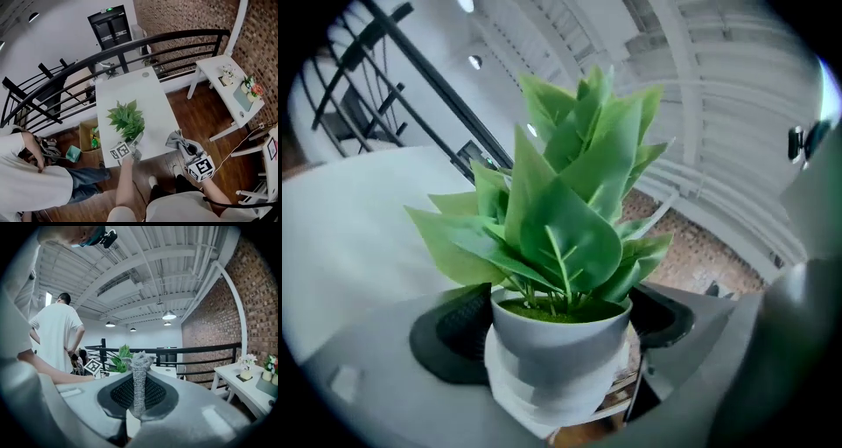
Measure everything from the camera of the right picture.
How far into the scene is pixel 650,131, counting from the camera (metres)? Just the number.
1.65

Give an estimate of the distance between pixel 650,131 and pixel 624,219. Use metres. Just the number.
1.52

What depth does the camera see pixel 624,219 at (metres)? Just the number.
1.97

